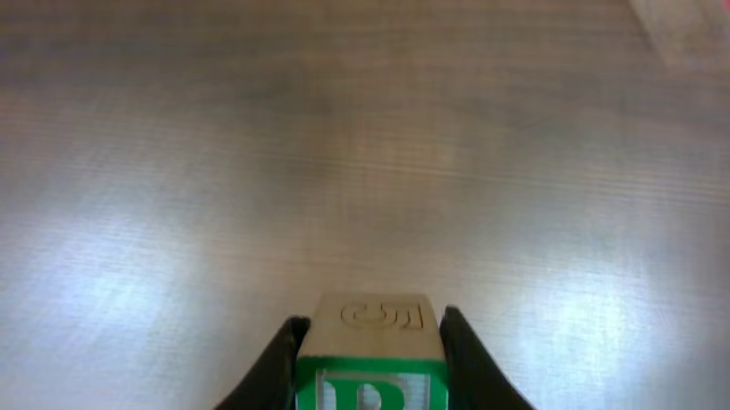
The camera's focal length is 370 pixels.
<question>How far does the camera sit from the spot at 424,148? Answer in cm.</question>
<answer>It's 14.2 centimeters away.</answer>
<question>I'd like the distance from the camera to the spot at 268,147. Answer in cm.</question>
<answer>Its depth is about 14.6 centimeters.</answer>
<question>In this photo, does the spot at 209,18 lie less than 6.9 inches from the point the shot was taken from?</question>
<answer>Yep</answer>
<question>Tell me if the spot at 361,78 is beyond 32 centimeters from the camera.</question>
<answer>Nope</answer>
